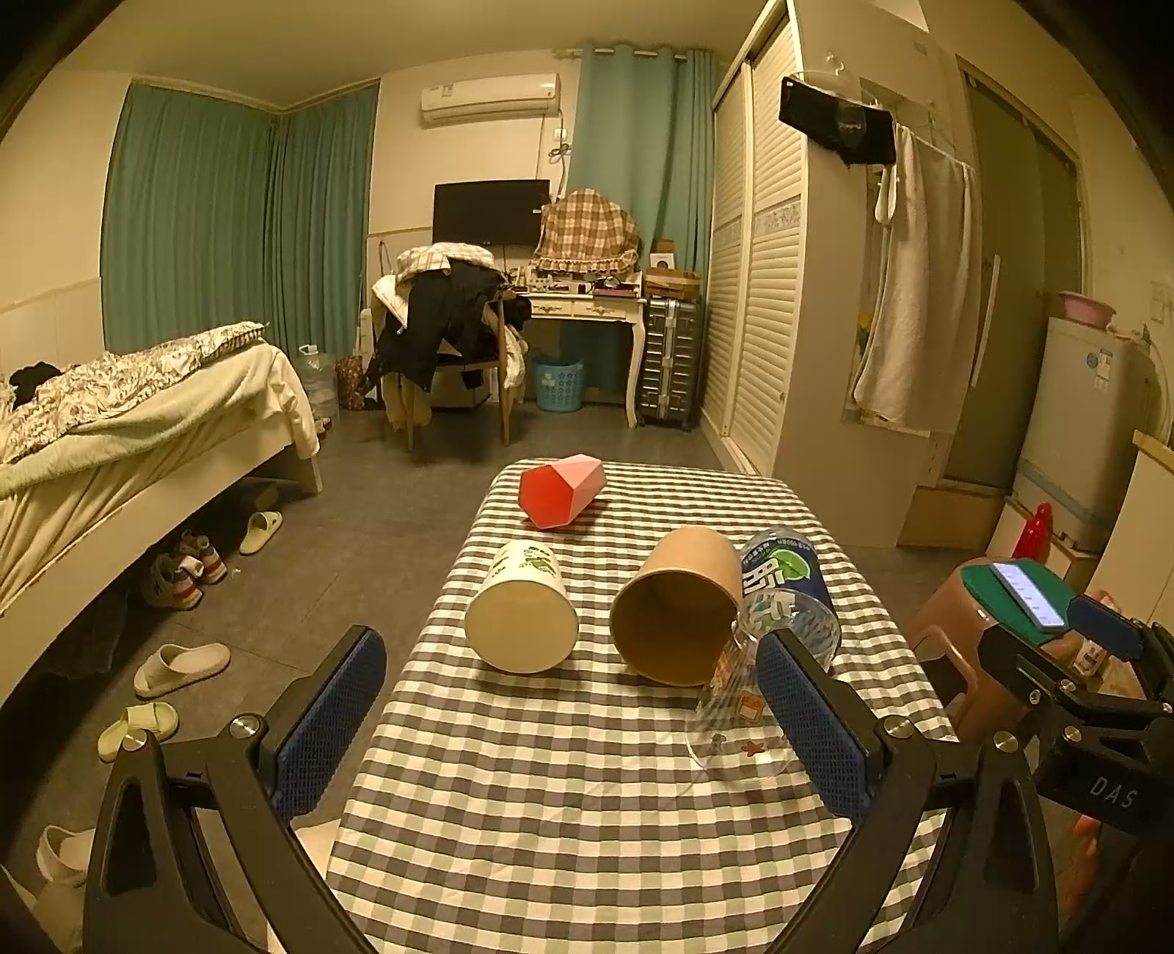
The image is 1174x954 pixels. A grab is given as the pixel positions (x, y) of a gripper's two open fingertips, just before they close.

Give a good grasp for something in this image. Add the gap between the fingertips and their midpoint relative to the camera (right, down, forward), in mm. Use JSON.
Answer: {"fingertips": [[472, 591], [575, 589]], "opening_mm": 70, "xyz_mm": [-32, 60, 302]}

